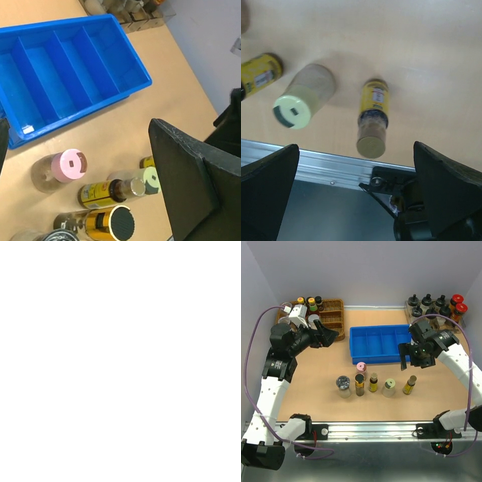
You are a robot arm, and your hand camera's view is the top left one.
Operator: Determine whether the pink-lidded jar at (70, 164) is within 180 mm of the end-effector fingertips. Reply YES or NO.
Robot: NO.
